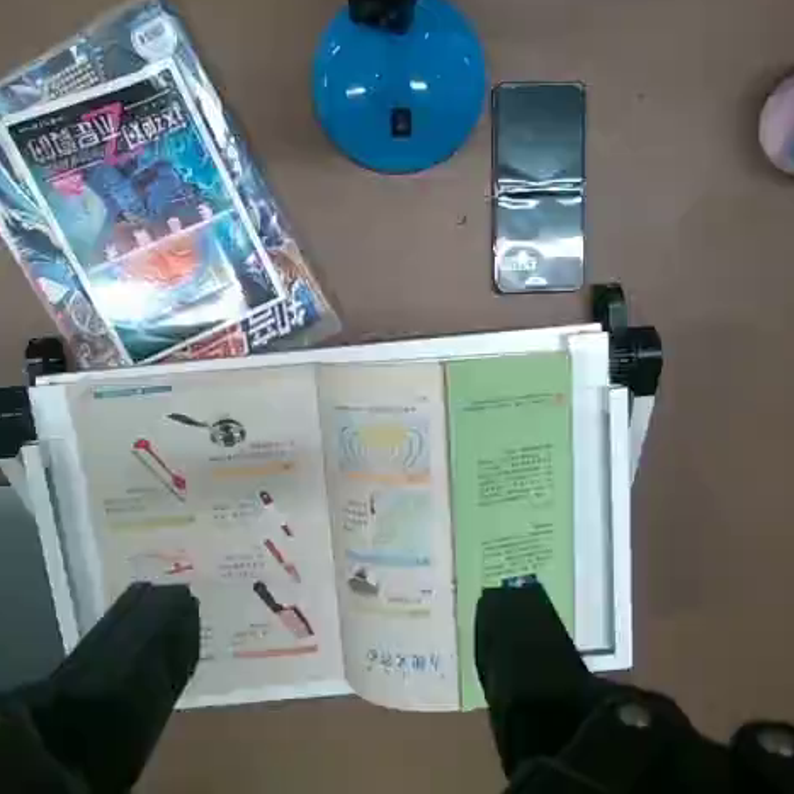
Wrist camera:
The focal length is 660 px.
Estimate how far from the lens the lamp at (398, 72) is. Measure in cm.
52 cm
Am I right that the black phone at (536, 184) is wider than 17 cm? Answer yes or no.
No
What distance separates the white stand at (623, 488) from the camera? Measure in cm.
46 cm
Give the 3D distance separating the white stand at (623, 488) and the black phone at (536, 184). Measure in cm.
25 cm
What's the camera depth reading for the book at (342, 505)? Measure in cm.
45 cm
